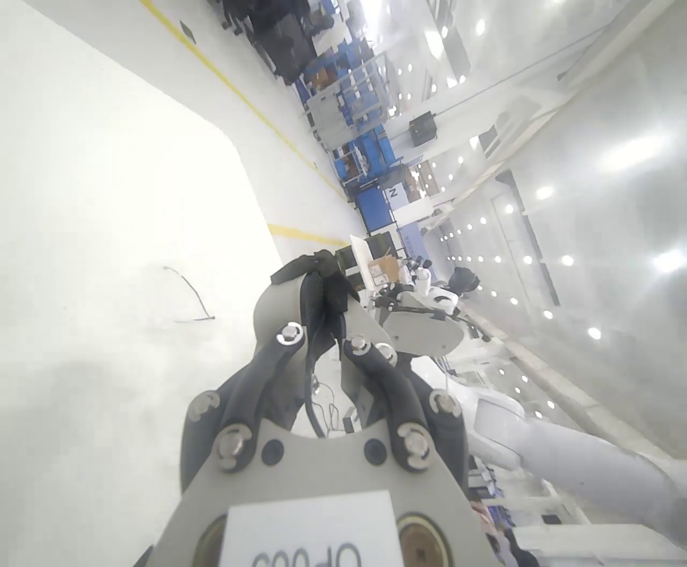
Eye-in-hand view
<question>How far from the camera would you say pixel (400,197) is?</question>
<answer>Around 6.05 m.</answer>
<question>How far from the camera would you say pixel (340,152) is?</question>
<answer>Around 5.56 m.</answer>
<question>How far from the camera would you say pixel (547,118) is?</question>
<answer>Around 4.22 m.</answer>
<question>How far from the camera would you say pixel (512,141) is?</question>
<answer>Around 4.67 m.</answer>
<question>How far from the camera would you say pixel (333,233) is?</question>
<answer>Around 4.05 m.</answer>
<question>How far from the camera would you say pixel (83,292) is?</question>
<answer>Around 0.24 m.</answer>
